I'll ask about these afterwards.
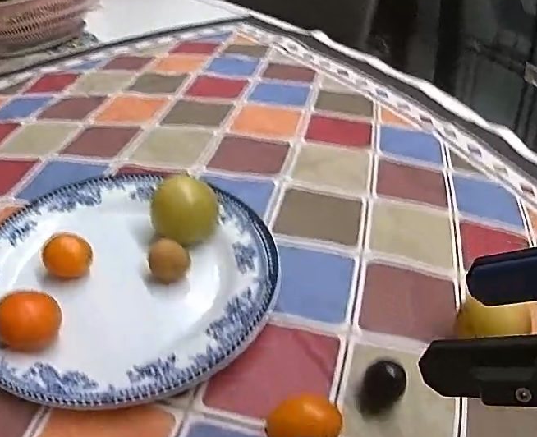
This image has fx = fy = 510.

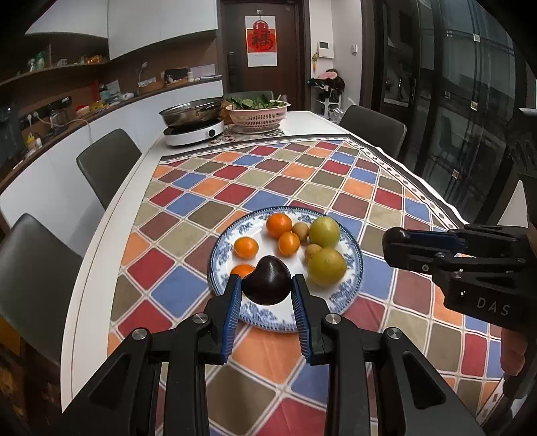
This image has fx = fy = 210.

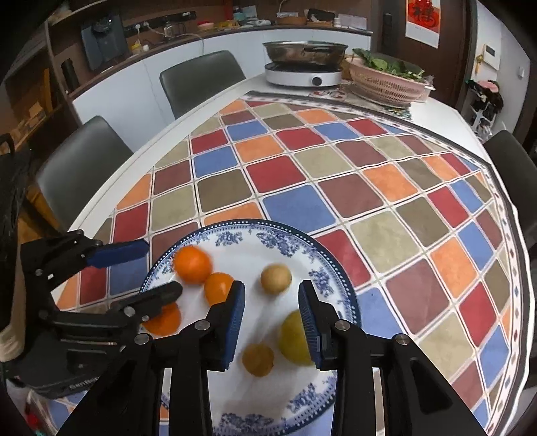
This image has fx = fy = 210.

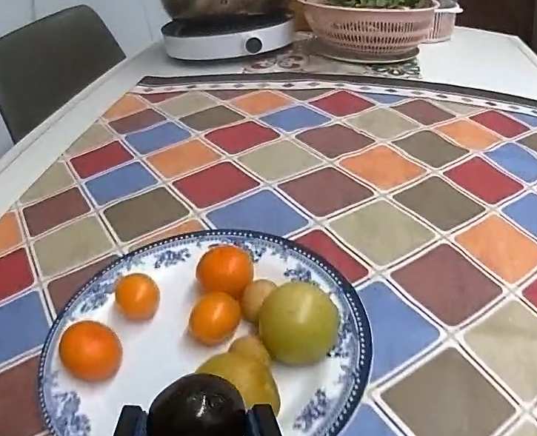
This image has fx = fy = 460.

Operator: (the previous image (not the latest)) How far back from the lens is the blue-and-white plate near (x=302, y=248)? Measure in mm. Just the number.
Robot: 198
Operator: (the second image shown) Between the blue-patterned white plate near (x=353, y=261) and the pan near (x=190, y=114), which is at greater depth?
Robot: pan
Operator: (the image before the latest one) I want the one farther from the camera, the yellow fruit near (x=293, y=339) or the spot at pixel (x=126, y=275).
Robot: spot at pixel (x=126, y=275)
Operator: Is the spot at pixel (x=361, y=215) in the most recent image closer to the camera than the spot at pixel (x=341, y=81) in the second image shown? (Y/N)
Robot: Y.
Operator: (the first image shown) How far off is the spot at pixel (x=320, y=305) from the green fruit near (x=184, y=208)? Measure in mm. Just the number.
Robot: 109
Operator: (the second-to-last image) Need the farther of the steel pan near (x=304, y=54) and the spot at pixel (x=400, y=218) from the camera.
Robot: steel pan near (x=304, y=54)
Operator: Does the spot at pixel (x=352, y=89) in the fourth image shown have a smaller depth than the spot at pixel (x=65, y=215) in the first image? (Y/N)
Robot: N.
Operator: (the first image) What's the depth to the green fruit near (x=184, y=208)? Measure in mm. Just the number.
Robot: 333
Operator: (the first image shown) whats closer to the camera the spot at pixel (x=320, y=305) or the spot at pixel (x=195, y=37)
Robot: spot at pixel (x=320, y=305)
